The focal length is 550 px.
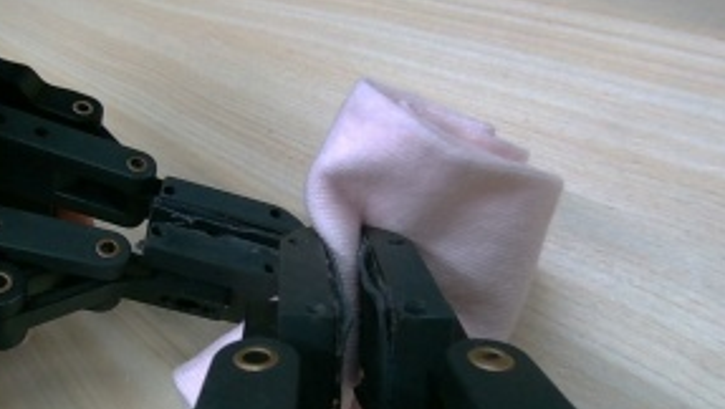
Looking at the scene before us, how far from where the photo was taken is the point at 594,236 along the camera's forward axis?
139mm

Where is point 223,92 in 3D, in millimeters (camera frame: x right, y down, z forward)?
(-52, -42, 204)

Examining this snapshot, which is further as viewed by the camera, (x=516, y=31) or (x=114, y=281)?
(x=516, y=31)

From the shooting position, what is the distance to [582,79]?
16.3cm

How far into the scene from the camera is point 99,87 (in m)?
0.230

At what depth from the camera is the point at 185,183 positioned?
132 millimetres

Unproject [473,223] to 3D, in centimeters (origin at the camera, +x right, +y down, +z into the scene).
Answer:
(1.9, 0.3, 9.8)

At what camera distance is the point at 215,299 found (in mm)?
113

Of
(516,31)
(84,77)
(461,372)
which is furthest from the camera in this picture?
(84,77)

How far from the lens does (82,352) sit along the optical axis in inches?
6.36

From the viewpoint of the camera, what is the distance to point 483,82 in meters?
0.172

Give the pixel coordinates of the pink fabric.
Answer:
(443, 208)

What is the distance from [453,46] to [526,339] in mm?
97

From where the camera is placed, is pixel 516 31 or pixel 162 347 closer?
pixel 162 347

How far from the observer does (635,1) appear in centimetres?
17.2

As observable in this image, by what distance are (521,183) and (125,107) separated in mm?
176

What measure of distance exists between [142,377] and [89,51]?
16.7cm

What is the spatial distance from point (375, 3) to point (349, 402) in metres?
0.153
